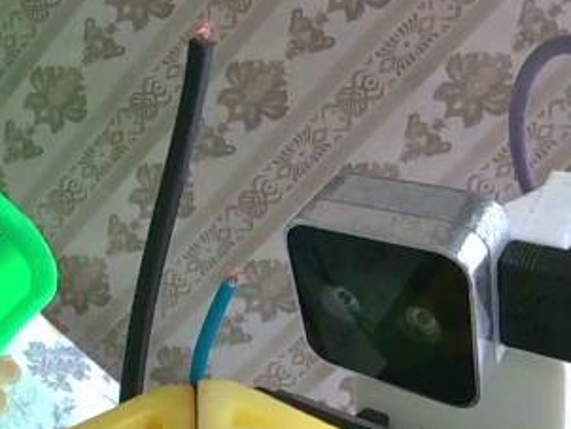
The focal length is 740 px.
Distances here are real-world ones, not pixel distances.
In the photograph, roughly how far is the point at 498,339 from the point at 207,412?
0.320 feet

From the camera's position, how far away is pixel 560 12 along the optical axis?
0.64 metres

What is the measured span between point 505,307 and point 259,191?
555mm

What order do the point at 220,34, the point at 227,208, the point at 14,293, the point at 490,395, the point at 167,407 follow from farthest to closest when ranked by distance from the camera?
the point at 227,208 → the point at 220,34 → the point at 14,293 → the point at 490,395 → the point at 167,407

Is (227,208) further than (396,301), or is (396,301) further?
(227,208)

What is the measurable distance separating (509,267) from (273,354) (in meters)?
0.62

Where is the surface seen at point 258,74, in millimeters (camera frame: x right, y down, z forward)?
(-26, -129, 674)

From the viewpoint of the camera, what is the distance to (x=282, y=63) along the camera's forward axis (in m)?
0.67

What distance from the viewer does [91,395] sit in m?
0.67

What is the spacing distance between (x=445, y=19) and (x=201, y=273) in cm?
33.0

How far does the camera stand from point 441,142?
684mm

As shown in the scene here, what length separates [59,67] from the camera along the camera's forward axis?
684 millimetres

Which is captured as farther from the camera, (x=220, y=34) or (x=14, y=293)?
(x=220, y=34)

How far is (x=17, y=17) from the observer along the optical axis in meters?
0.67

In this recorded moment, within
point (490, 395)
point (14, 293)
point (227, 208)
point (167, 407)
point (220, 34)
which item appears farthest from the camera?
point (227, 208)

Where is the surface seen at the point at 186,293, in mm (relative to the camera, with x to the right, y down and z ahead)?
(-102, 80, 748)

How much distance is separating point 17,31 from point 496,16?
1.438ft

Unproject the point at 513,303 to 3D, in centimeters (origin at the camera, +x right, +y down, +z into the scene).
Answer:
(4.5, 1.8, 15.8)

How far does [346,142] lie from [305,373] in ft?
0.79

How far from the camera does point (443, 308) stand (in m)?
0.15

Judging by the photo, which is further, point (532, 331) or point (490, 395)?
point (490, 395)

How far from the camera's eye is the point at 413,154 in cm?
68.9

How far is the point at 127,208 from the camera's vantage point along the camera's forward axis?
0.72 meters
